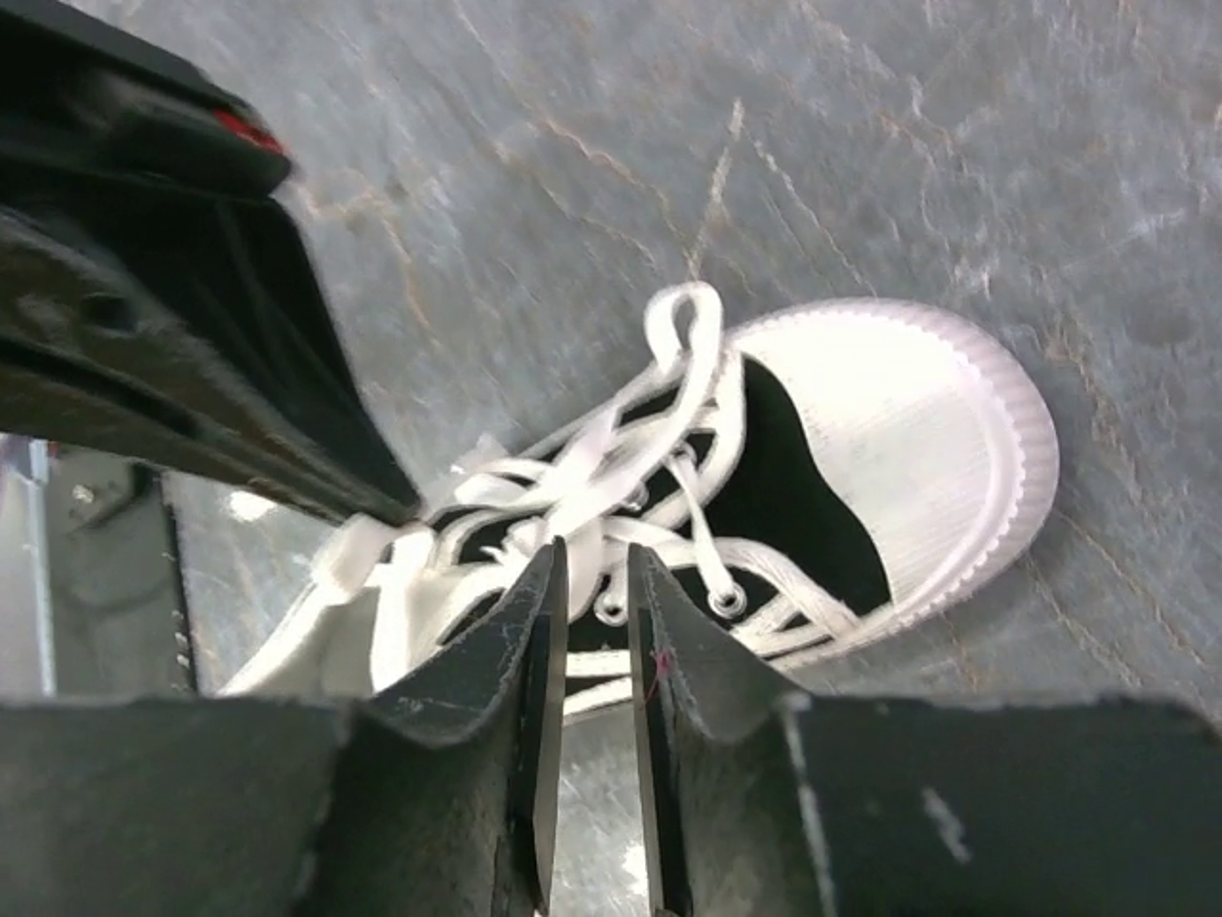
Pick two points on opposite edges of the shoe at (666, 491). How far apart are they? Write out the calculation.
Actual size ≈ 16.9 cm
Opposite edges: (314, 570), (1045, 408)
Apparent size = √((1045 - 314)² + (570 - 408)²) = 749 px
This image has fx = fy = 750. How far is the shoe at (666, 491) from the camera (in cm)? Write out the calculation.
Distance = focal length · actual size / apparent size = 750 · 16.9 / 749 = 16.9 cm
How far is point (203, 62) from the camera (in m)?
0.42
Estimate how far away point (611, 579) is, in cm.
19.0
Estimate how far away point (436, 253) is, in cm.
31.2
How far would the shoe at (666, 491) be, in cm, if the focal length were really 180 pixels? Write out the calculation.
Distance = focal length · actual size / apparent size = 180 · 16.9 / 749 = 4.1 cm
